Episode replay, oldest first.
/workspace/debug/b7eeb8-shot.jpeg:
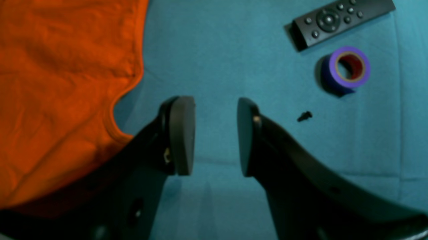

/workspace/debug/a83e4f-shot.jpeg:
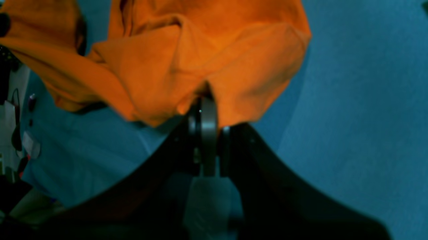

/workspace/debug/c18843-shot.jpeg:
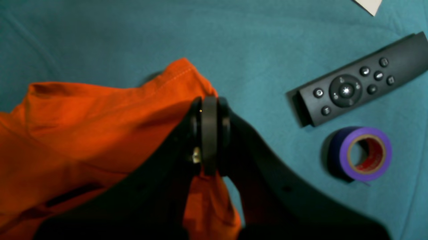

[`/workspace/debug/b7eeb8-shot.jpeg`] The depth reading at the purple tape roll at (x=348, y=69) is 23.0 centimetres.
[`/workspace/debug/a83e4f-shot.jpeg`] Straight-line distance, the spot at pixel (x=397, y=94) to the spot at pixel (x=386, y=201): 7.3 centimetres.
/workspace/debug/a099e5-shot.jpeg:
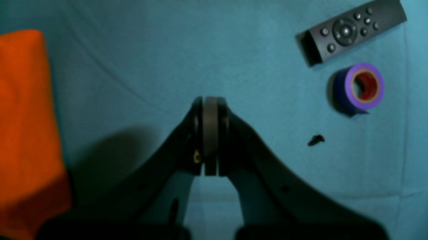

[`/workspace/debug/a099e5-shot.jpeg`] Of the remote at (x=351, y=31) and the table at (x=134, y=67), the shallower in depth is the table.
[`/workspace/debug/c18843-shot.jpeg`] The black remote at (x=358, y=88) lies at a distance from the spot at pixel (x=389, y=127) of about 6.4 centimetres.
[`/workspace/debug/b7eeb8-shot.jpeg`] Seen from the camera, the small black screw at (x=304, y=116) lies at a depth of 22.0 centimetres.
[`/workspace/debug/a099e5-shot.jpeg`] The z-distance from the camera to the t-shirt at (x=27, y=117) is 14.0 centimetres.
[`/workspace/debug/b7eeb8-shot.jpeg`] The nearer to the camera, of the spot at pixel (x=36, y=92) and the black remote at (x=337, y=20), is the spot at pixel (x=36, y=92).
